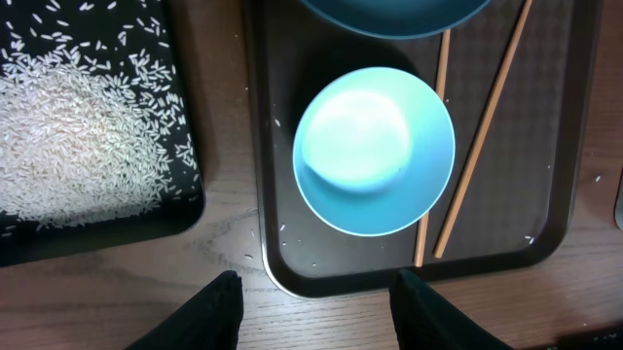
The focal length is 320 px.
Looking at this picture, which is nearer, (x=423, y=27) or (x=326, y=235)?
(x=423, y=27)

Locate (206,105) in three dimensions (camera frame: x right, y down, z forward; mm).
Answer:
(-82, -54, 241)

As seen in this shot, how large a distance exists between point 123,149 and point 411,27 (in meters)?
0.23

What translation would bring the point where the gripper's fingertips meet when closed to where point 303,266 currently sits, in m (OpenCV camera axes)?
(-0.008, 0.047, 0.185)

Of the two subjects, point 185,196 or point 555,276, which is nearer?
point 185,196

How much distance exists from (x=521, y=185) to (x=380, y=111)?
0.17 metres

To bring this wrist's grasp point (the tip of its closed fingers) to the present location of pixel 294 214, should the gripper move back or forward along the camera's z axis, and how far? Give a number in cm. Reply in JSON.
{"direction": "forward", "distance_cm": 17.3}

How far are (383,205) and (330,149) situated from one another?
0.06m

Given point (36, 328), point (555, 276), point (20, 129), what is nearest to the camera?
point (20, 129)

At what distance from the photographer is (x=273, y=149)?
25.4 cm

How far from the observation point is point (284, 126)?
0.826 ft

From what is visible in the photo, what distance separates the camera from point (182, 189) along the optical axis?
0.813ft

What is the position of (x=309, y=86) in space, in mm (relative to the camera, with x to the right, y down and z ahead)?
(-4, -71, 249)

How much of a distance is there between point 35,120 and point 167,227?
4.44 inches

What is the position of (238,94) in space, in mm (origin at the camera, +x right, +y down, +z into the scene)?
(-58, -63, 244)

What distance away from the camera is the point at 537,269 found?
332mm

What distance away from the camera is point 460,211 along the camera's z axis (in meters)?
0.30

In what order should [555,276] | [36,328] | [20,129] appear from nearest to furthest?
[20,129] → [36,328] → [555,276]

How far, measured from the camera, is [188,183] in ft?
0.81

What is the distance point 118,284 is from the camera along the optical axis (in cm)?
25.7

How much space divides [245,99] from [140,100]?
7.6 centimetres

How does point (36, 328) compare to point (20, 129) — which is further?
point (36, 328)

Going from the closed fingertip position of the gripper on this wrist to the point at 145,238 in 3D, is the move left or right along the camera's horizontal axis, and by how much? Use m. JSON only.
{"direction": "left", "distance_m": 0.116}

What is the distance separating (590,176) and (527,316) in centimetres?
16.3

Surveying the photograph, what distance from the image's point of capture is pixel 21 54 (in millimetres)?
210

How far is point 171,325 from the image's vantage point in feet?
0.21

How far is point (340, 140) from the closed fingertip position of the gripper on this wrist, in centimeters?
17.4
